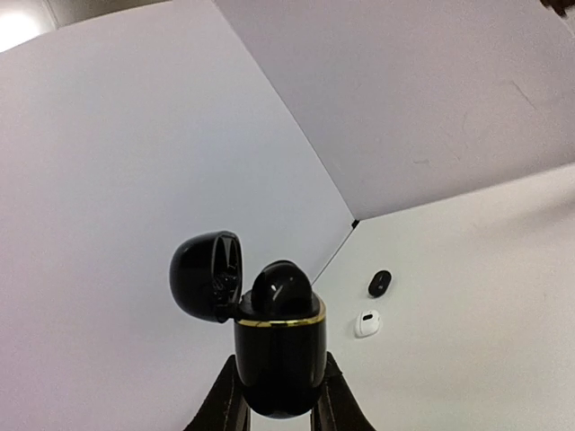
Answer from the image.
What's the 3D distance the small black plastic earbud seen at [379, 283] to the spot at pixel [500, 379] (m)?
0.327 m
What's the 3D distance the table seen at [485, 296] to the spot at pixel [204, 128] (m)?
0.689 m
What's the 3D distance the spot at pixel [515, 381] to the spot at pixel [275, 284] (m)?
0.379 m
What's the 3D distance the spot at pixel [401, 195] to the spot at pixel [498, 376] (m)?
0.649 m
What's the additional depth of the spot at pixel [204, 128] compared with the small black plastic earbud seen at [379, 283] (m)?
0.143 m
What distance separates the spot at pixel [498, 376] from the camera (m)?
0.267 m
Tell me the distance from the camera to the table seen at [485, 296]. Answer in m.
0.389 m
